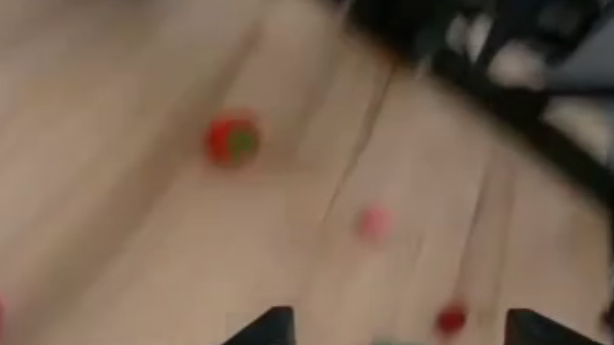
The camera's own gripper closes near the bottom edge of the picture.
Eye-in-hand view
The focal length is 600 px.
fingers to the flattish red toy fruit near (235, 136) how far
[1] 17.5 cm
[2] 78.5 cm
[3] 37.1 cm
[3] 37.1 cm
